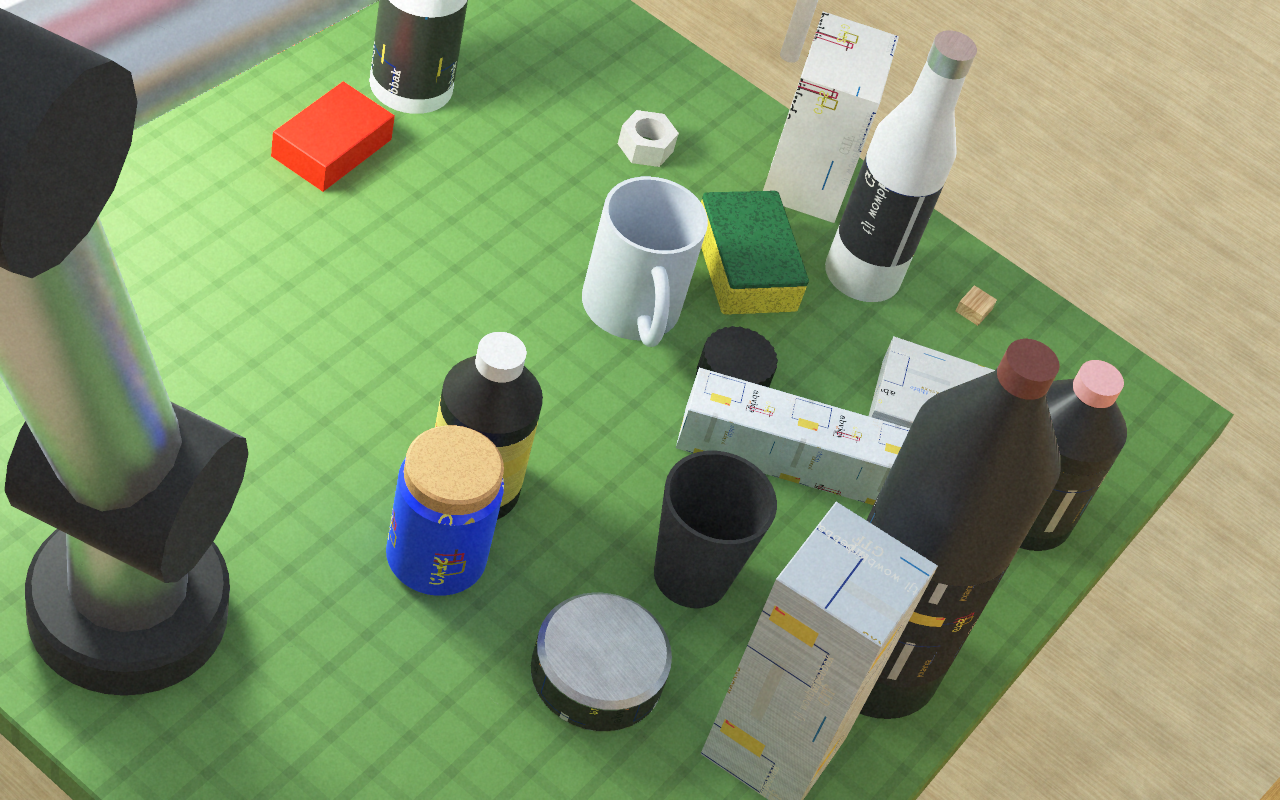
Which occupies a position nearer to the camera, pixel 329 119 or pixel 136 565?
pixel 136 565

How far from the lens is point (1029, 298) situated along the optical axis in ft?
5.26

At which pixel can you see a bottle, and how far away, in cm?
(901, 178), 147.0 cm

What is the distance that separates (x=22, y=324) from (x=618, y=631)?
50.1cm

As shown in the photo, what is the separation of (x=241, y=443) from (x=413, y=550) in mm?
165

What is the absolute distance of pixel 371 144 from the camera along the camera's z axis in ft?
5.10

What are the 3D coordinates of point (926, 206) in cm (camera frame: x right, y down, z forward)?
(20.6, -13.9, 149.6)

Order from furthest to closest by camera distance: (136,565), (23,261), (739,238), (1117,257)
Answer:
1. (1117,257)
2. (739,238)
3. (136,565)
4. (23,261)

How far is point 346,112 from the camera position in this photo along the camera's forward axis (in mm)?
1550

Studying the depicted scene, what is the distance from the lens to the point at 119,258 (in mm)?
1456

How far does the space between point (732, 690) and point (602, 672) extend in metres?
0.09

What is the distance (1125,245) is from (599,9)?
4.418ft

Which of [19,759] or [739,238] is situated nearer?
[739,238]

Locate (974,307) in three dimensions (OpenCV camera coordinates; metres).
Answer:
(0.252, -0.070, 1.570)

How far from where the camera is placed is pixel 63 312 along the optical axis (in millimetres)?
910

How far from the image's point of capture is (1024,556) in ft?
4.74

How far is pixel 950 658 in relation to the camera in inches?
51.28

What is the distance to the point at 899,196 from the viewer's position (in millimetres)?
1482
